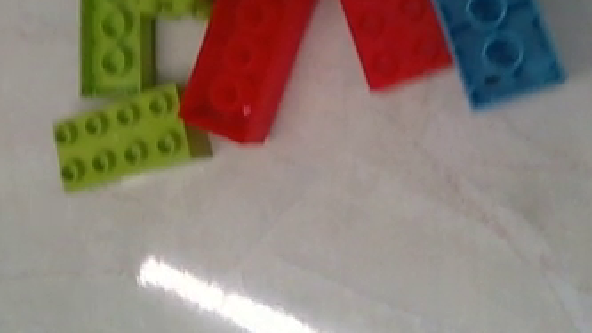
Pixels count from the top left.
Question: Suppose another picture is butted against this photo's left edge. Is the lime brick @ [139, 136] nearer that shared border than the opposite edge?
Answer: yes

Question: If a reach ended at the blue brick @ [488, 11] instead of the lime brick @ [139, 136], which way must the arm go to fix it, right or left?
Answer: left

